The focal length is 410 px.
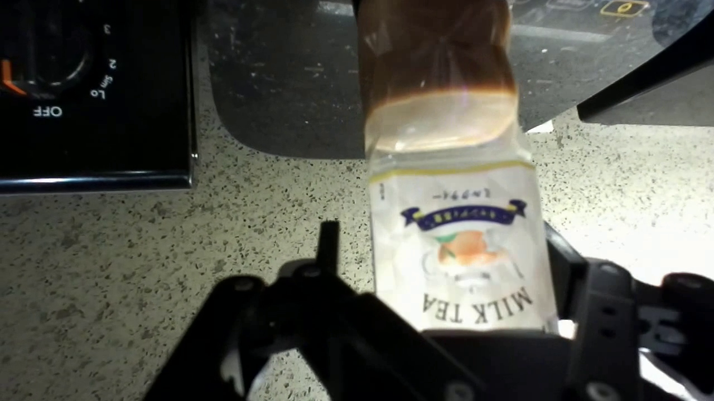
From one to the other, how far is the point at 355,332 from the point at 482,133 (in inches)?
3.14

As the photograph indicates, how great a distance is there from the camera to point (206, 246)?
0.346m

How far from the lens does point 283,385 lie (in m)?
0.381

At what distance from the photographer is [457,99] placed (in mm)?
134

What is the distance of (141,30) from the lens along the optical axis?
22.5 cm

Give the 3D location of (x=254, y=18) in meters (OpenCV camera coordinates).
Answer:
(-0.045, -0.078, 0.175)

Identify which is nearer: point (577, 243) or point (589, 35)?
point (589, 35)

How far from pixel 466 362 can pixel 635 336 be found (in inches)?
1.44

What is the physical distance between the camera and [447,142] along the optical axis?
0.442 ft

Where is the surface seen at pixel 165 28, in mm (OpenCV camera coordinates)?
(-108, -96, 228)

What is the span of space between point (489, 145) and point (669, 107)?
0.334 meters

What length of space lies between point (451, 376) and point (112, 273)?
1.071 ft

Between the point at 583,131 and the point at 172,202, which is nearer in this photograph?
the point at 172,202

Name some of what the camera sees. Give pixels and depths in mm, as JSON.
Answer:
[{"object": "bottle", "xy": [457, 223], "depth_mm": 128}]

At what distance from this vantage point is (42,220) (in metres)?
0.314

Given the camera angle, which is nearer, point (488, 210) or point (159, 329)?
point (488, 210)

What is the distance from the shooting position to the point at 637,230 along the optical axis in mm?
486

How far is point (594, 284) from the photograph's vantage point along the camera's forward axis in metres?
0.112
